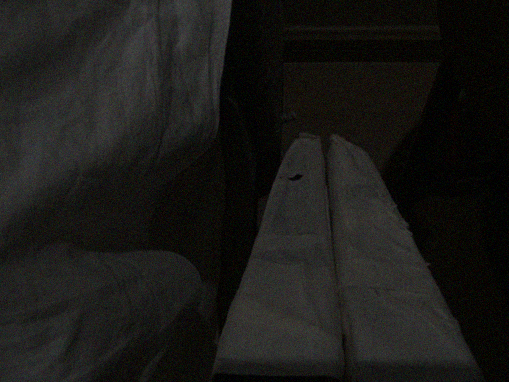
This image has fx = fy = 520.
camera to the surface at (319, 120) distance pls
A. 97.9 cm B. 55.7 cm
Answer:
A
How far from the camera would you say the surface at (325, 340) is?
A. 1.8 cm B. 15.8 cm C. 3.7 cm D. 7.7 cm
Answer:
D
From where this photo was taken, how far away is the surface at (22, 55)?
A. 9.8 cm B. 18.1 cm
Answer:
B
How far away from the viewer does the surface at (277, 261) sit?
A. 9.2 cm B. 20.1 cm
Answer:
A
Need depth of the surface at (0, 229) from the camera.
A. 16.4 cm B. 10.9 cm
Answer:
A
